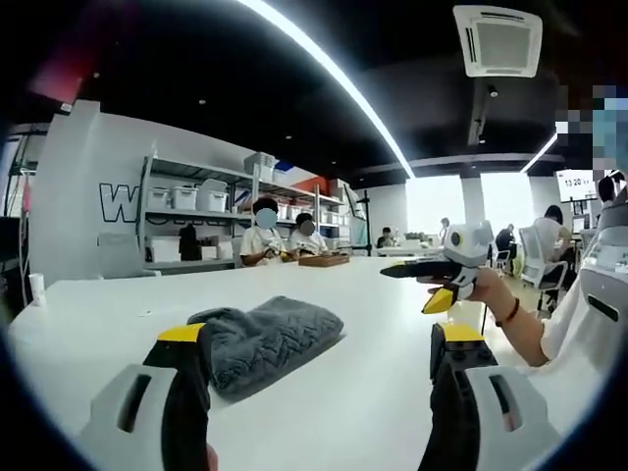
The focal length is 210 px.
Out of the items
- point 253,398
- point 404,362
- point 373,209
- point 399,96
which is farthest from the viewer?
point 373,209

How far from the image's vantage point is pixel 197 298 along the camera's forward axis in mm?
570

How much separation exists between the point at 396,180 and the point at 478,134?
9.377ft

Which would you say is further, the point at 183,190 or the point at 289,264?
the point at 183,190

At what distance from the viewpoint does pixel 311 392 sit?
0.200 meters

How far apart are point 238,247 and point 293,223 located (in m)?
1.523

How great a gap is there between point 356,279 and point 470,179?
18.688ft

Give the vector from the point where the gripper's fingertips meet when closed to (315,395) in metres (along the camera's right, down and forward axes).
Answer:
(0.001, 0.140, 0.068)

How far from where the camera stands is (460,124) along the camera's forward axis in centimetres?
270.1

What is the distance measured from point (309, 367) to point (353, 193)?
221.1 cm

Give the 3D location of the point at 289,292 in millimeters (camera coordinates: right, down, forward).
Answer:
(-95, 201, 702)

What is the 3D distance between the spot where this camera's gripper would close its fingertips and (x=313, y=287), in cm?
69.1

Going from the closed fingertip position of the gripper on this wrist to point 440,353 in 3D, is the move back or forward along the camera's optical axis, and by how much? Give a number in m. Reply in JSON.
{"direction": "back", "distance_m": 0.032}

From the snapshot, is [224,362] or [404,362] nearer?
[224,362]

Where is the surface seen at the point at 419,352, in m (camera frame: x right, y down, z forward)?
(0.164, 0.188, 0.263)

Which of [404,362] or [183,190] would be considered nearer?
[404,362]

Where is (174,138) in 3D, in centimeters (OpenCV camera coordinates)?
(-208.0, -140.7, 223.6)

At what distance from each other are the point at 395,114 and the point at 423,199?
314.2 centimetres

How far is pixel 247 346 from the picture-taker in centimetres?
23.5

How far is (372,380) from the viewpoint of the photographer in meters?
0.216

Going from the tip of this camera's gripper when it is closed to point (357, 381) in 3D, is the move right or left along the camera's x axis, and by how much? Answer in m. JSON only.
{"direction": "right", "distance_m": 0.055}

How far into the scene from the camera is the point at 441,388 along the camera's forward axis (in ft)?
0.220

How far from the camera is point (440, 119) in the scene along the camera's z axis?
2716 mm

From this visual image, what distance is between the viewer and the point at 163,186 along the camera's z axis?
6.996 ft

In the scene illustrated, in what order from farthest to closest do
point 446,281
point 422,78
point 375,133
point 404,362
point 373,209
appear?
point 373,209 → point 375,133 → point 422,78 → point 446,281 → point 404,362

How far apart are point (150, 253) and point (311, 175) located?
4.134 m

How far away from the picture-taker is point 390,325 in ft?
1.279
